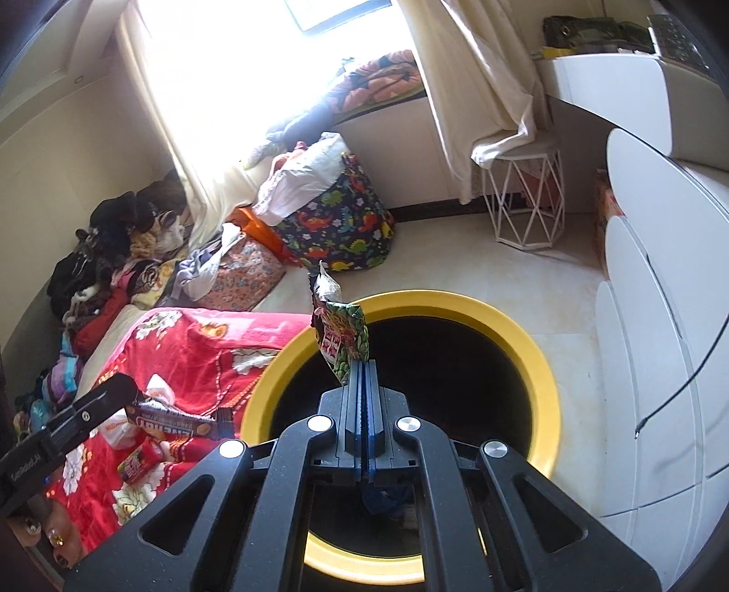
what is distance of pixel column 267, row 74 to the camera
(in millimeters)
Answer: 1367 millimeters
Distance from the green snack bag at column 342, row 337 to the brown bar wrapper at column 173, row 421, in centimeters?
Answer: 11.6 centimeters
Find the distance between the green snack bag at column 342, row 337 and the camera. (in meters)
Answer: 0.132 meters
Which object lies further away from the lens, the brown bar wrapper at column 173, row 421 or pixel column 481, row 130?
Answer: pixel column 481, row 130
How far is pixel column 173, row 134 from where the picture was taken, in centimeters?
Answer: 124.1 centimeters
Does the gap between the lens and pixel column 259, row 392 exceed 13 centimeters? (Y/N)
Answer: Y
